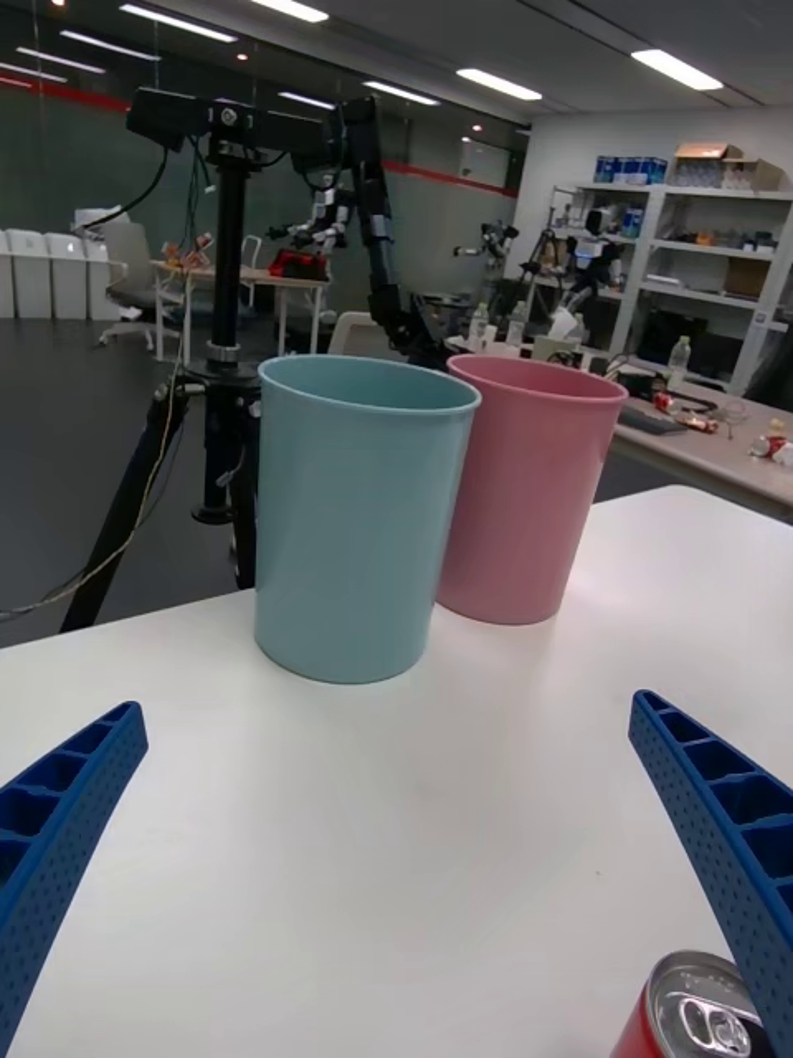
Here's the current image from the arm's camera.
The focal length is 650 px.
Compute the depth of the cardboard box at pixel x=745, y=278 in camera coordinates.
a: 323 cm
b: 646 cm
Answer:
b
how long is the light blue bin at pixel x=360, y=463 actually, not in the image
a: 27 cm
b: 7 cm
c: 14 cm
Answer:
a
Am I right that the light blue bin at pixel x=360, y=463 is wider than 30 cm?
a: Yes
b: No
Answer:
b
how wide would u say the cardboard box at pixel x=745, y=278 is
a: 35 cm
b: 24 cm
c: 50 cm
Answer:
a
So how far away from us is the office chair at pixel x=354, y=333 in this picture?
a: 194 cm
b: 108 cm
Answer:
a
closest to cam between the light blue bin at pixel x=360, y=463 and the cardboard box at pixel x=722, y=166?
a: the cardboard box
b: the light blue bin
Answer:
b
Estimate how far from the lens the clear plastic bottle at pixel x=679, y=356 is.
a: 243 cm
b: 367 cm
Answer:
a
